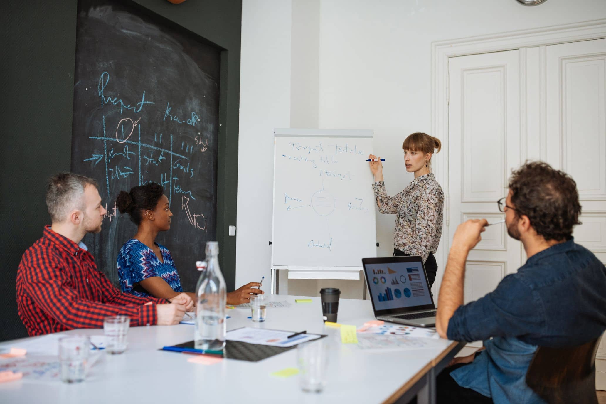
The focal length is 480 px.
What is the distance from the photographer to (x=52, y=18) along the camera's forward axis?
2432 millimetres

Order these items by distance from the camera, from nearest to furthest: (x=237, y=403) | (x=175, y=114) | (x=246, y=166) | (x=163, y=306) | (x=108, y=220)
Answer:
(x=237, y=403)
(x=163, y=306)
(x=108, y=220)
(x=175, y=114)
(x=246, y=166)

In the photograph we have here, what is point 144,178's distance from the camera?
311cm

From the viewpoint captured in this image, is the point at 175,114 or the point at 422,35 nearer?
the point at 175,114

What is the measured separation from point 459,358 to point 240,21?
3323 millimetres

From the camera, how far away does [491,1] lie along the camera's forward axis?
12.5ft

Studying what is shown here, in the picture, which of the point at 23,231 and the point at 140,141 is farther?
the point at 140,141

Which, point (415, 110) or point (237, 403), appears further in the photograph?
point (415, 110)

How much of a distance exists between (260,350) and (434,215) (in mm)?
2150

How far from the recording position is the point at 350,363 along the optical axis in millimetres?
1152

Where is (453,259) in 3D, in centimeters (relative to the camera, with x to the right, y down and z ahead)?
(49, 19, 157)

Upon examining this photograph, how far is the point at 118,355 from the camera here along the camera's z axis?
119 cm

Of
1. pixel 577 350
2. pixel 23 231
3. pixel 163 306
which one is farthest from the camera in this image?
pixel 23 231

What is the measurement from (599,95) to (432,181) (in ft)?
4.81

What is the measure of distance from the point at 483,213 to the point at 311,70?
6.20ft

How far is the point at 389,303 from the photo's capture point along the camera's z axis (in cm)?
178

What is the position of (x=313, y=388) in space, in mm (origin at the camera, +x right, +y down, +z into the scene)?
(20, 363, 938)

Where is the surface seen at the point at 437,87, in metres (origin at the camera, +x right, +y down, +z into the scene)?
(1.10, -0.94, 3.96)

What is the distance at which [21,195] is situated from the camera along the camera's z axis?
2.27m

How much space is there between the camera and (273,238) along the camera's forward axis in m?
3.44

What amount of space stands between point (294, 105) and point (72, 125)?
6.09ft

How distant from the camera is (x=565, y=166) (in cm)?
356

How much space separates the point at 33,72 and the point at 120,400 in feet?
6.62
